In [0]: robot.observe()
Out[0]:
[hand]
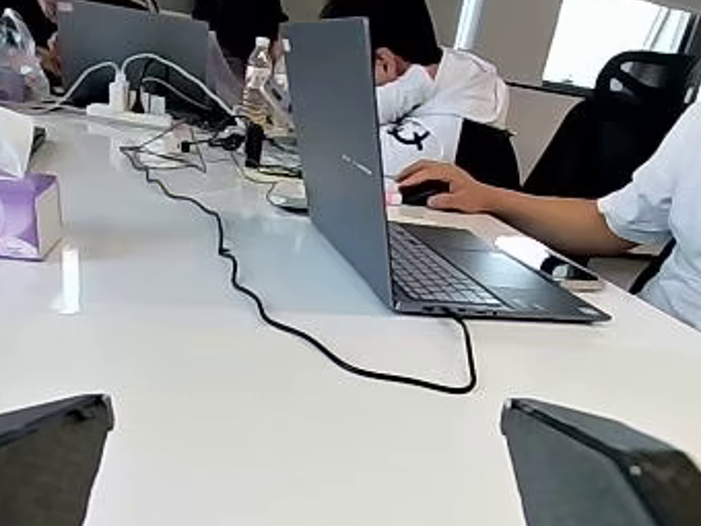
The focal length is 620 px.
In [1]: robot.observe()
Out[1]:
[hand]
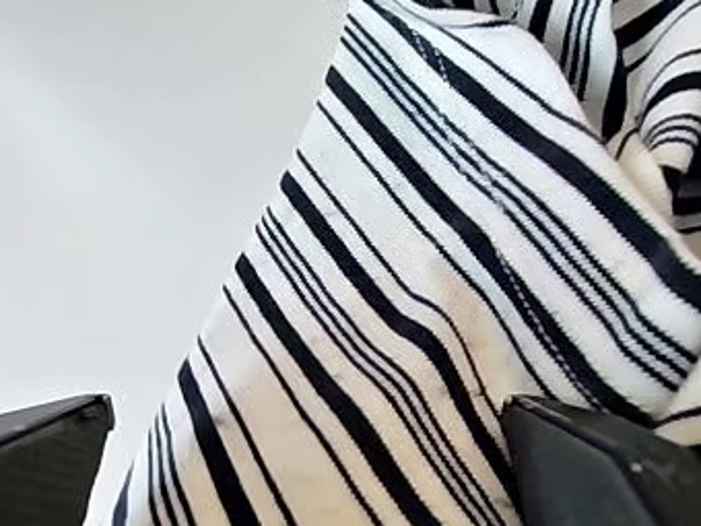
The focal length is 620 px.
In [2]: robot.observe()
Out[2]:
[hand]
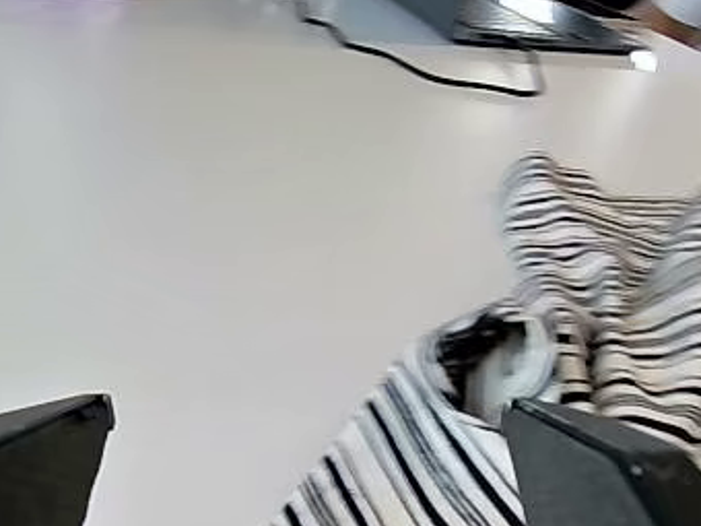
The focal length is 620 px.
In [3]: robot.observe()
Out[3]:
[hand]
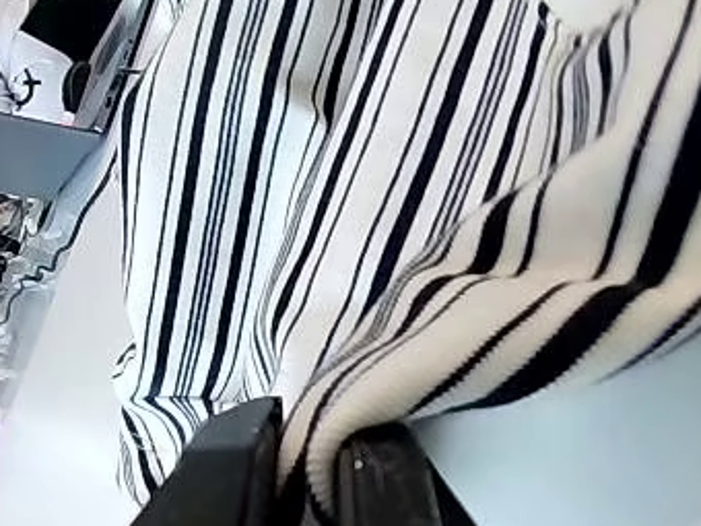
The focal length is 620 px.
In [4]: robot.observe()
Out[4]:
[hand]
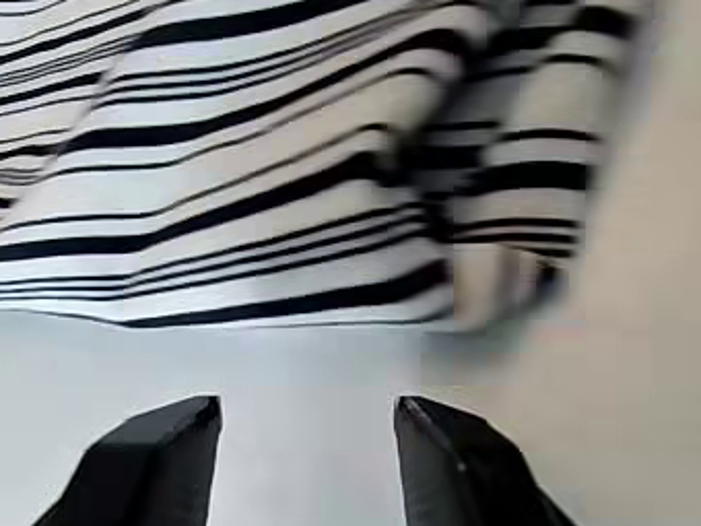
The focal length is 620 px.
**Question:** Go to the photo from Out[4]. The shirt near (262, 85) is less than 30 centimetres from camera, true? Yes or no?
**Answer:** yes

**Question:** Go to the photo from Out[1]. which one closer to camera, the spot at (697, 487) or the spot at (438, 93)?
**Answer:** the spot at (697, 487)

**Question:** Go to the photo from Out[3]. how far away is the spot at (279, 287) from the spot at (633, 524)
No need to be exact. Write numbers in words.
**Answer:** ten centimetres

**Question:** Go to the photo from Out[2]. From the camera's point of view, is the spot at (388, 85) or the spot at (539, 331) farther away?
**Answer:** the spot at (388, 85)

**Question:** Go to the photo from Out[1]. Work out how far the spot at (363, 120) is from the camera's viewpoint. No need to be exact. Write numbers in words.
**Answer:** fifteen centimetres

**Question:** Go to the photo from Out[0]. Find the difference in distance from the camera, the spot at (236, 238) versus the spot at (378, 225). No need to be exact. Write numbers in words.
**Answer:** fifteen centimetres

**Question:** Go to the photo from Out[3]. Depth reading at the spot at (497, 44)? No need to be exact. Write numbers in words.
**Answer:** sixteen centimetres

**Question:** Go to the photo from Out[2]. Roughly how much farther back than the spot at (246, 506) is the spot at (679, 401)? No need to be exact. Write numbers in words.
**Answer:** six centimetres

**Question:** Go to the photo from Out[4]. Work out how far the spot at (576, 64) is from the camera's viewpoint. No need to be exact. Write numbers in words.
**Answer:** fourteen centimetres

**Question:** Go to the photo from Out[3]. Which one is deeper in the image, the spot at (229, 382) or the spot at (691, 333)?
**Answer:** the spot at (229, 382)

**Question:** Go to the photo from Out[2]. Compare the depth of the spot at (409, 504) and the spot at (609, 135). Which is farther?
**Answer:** the spot at (609, 135)

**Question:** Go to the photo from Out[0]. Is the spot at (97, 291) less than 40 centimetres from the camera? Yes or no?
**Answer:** no

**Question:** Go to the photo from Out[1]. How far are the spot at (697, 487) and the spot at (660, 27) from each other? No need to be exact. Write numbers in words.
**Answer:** ten centimetres

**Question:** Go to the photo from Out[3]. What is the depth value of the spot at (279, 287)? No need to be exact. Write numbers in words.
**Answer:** seventeen centimetres

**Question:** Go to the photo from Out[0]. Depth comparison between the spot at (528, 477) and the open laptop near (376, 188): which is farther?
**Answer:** the open laptop near (376, 188)

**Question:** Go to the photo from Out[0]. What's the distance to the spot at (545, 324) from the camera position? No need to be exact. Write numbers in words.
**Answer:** sixty-five centimetres

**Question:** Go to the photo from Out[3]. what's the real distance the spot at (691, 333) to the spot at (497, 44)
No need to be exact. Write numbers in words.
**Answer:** nine centimetres

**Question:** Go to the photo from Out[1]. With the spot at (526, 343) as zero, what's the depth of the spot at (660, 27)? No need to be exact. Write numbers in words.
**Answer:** four centimetres

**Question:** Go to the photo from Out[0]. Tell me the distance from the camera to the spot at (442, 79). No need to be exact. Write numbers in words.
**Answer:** one hundred thirty-nine centimetres

